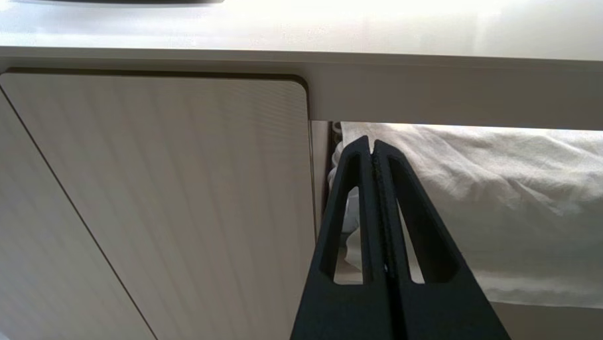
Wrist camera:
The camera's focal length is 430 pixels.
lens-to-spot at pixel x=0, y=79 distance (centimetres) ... 58.6
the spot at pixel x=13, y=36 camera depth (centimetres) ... 57.9
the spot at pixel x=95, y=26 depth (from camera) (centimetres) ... 59.0
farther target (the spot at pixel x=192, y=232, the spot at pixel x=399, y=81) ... spot at pixel x=192, y=232
